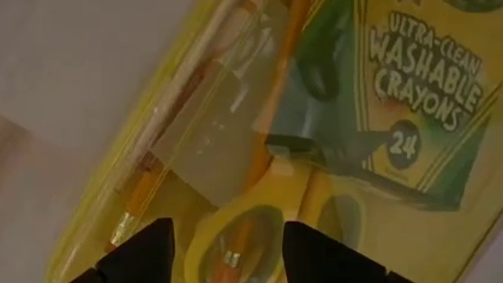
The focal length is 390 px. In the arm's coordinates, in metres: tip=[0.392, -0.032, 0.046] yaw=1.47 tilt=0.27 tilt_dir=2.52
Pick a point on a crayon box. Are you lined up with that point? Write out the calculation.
Crayon box: at (412, 88)
Spot straight below the gripper: (203, 205)
Error right in the image ≈ 0.069 m
Error up in the image ≈ 0.046 m
Image right, in the arm's axes = (cos(yaw), sin(yaw)) = (cos(1.47), sin(1.47)) = (0.101, 0.995)
Image up, in the arm's axes = (-sin(yaw), cos(yaw)) = (-0.995, 0.101)
Move = error right × image right + error up × image up = 0.069 × (0.101, 0.995) + 0.046 × (-0.995, 0.101) = (-0.039, 0.073) m
Goal = tip + move = (0.392, -0.032) + (-0.039, 0.073) = (0.353, 0.041) m
Distance to move = √((-0.039)² + 0.073²) = 0.083 m
Lined up (within 0.02 m)? 0.083 ≥ 0.02, so no
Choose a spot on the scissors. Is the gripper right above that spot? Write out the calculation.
Scissors: at (250, 238)
Spot straight below the gripper: (203, 205)
Error right in the image ≈ 0.020 m
Error up in the image ≈ -0.015 m
Image right, in the arm's axes = (cos(yaw), sin(yaw)) = (cos(1.47), sin(1.47)) = (0.101, 0.995)
Image up, in the arm's axes = (-sin(yaw), cos(yaw)) = (-0.995, 0.101)
Move = error right × image right + error up × image up = 0.020 × (0.101, 0.995) + (-0.015) × (-0.995, 0.101) = (0.017, 0.018) m
Goal = tip + move = (0.392, -0.032) + (0.017, 0.018) = (0.409, -0.014) m
Distance to move = √(0.017² + 0.018²) = 0.025 m
Lined up (within 0.02 m)? 0.025 ≥ 0.02, so no
